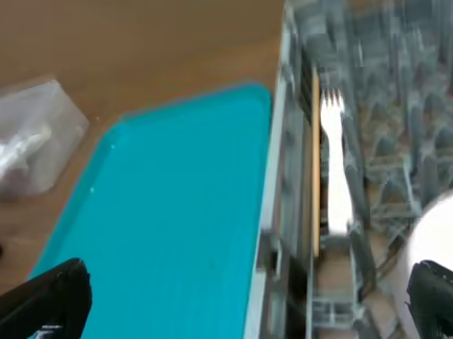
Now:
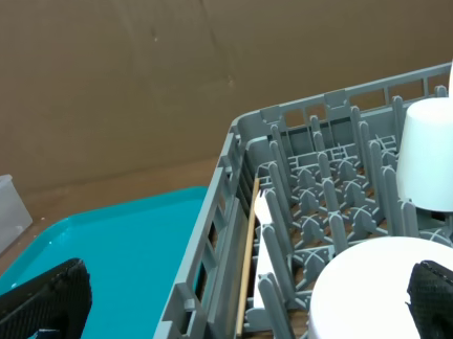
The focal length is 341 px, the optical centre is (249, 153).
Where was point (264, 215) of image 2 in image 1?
[334, 129]
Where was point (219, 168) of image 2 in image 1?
[283, 80]
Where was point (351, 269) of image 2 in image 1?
out of view
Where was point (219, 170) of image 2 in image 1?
[283, 81]
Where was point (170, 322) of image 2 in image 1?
[264, 274]
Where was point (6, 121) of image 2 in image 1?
[35, 18]
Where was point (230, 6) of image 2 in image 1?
out of view
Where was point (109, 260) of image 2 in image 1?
[173, 165]
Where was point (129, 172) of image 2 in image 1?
[171, 64]
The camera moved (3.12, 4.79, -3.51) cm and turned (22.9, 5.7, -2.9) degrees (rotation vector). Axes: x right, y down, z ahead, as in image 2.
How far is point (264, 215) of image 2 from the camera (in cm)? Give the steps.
Match in image 1: (334, 129)
Lens distortion: small
With the camera's turn undone = (334, 129) rotated by (-22.9, -5.7, 2.9) degrees = (300, 272)
Parallax in y = 272 − 215 = 57 px
Pixels from centre = 272 − 153 = 119 px
Depth = (focal length × move down − pixels from centre × move ahead) ÷ parallax = (341 × 4.79 − 119 × (-3.51)) ÷ 57 = (1633.39 − (-417.69)) ÷ 57 = 2051.08 ÷ 57 = 36.0 cm
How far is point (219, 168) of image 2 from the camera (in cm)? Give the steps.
Match in image 1: (283, 80)
Lens distortion: small
With the camera's turn undone = (283, 80) rotated by (-22.9, -5.7, 2.9) degrees = (249, 219)
Parallax in y = 219 − 168 = 51 px
Pixels from centre = 219 − 153 = 66 px
Depth = (focal length × move down − pixels from centre × move ahead) ÷ parallax = (341 × 4.79 − 66 × (-3.51)) ÷ 51 = (1633.39 − (-231.66)) ÷ 51 = 1865.05 ÷ 51 = 36.6 cm
